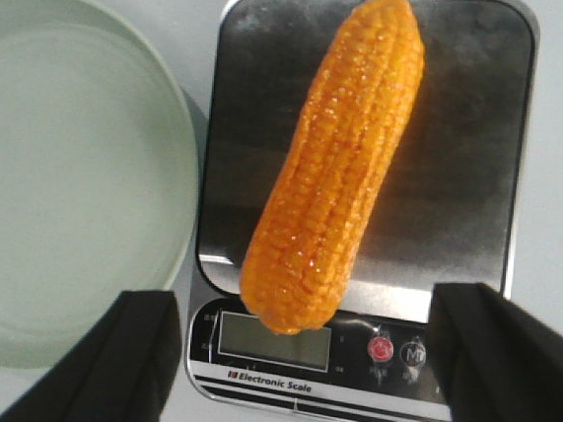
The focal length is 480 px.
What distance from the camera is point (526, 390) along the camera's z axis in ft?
0.27

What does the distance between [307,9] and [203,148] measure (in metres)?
0.09

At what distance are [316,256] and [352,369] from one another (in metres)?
0.08

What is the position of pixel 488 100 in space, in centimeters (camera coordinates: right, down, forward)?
(8.7, -4.7, 20.2)

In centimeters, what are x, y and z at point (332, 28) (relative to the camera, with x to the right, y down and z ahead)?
(2.3, -8.2, 21.4)

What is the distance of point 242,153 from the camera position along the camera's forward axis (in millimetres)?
223

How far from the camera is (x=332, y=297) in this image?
0.605ft

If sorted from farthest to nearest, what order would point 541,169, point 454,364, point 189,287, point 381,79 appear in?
point 189,287, point 541,169, point 381,79, point 454,364

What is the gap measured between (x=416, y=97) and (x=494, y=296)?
0.12m

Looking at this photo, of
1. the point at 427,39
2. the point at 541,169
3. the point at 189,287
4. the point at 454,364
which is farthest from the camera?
the point at 189,287

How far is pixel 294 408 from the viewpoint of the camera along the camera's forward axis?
239 mm

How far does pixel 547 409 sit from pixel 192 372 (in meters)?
0.20

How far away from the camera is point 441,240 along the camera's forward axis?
0.21 m

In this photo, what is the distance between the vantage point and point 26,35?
10.64 inches

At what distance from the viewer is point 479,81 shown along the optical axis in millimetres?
203

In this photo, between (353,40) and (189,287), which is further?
(189,287)

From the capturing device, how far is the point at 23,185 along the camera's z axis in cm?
28.0

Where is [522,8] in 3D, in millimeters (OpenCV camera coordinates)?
(101, -85, 201)

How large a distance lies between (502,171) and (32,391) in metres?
0.19

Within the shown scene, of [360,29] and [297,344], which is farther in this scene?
[297,344]

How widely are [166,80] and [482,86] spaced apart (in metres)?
0.15

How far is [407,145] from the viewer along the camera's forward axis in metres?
0.21

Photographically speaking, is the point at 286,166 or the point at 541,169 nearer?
the point at 286,166
